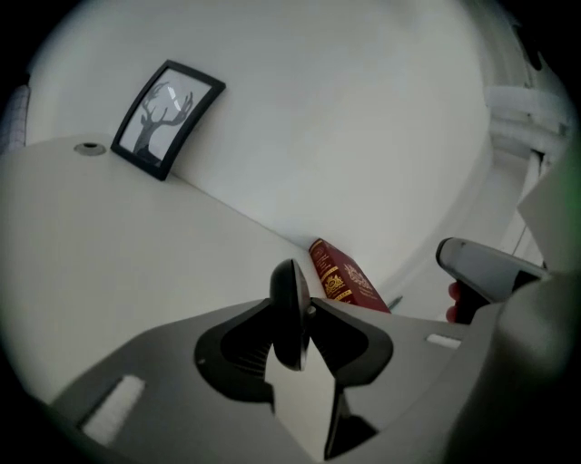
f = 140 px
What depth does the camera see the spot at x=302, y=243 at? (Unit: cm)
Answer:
35.6 cm
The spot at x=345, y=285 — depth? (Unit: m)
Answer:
0.226 m
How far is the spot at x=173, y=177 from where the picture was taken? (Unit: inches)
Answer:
8.4 in
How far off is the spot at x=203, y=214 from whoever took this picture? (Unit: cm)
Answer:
20.5 cm
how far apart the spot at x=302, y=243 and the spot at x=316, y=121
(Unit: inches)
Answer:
11.0 in
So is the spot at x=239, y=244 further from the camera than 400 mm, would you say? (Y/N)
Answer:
N
